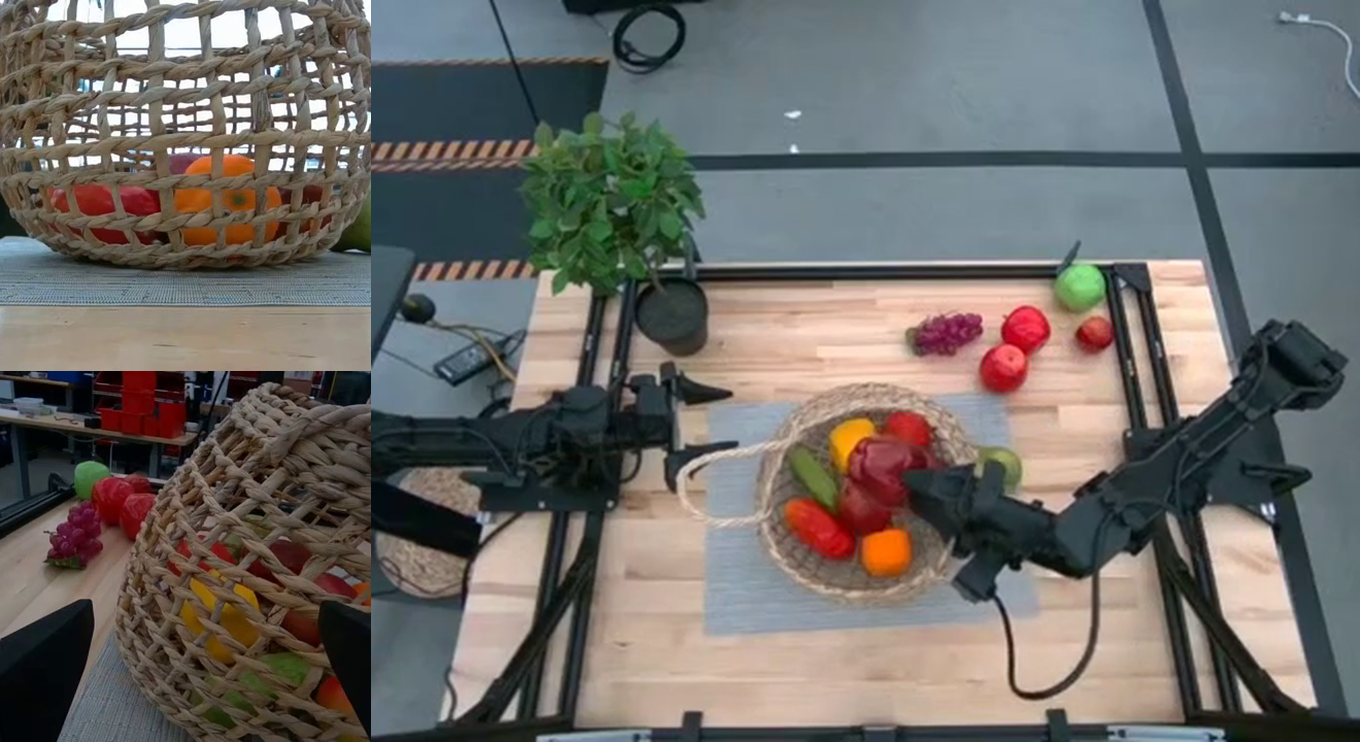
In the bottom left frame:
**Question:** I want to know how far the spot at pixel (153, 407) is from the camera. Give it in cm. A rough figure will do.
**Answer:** 196 centimetres

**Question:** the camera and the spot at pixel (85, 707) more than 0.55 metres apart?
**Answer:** no

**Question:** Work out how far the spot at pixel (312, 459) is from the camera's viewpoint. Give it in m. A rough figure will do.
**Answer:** 0.15 metres

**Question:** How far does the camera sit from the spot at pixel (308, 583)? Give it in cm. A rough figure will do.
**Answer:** 14 centimetres

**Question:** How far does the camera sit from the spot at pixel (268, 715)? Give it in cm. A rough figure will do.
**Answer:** 16 centimetres

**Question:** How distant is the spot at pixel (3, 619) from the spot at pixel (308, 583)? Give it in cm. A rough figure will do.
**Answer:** 31 centimetres

